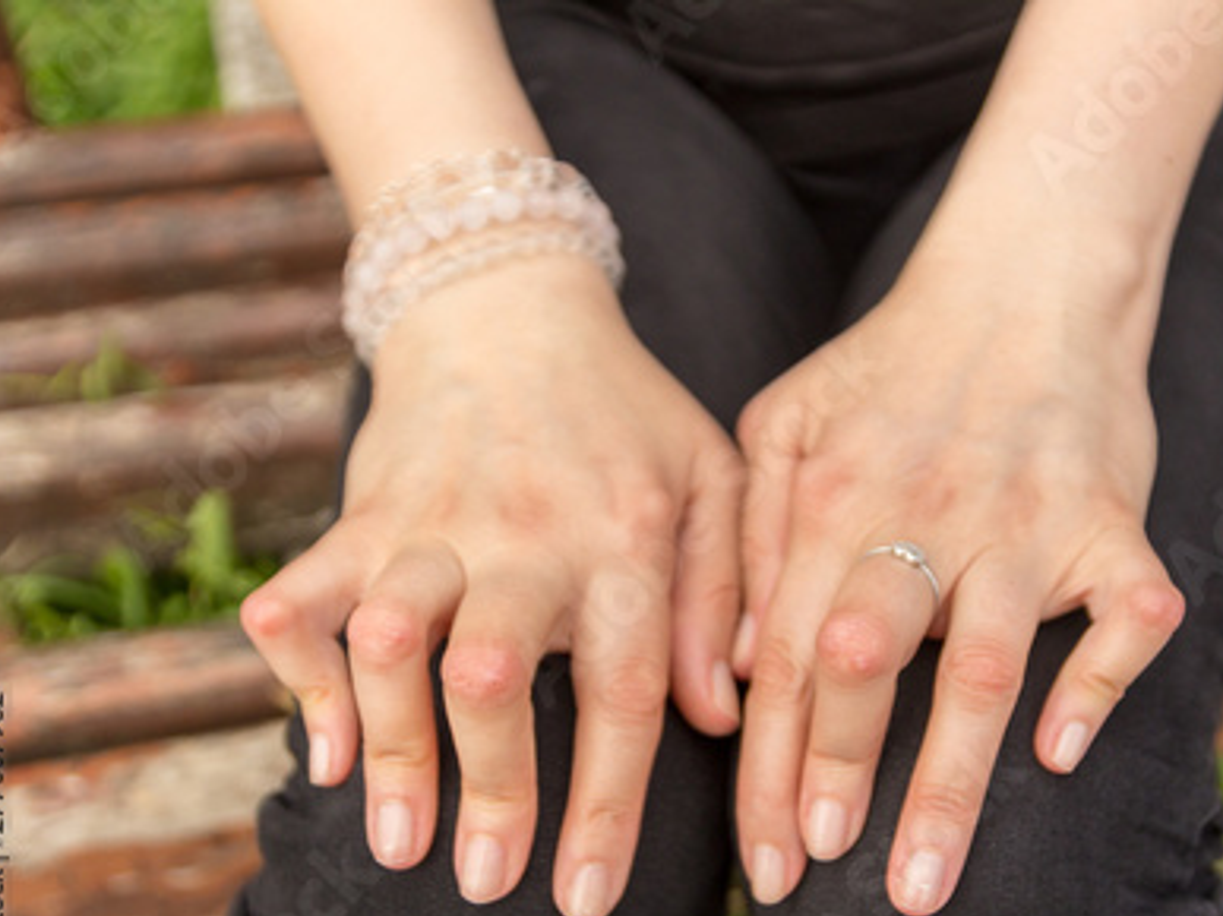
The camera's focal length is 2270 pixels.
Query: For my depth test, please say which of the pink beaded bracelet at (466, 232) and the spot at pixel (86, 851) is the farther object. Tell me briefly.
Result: The spot at pixel (86, 851), by depth.
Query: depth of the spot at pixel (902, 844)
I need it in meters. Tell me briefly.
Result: Maybe 0.487 m.
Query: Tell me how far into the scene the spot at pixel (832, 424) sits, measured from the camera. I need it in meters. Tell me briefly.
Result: It's roughly 0.526 m from the lens.
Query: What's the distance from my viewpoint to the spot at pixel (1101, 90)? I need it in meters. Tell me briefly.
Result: Approximately 0.549 m.
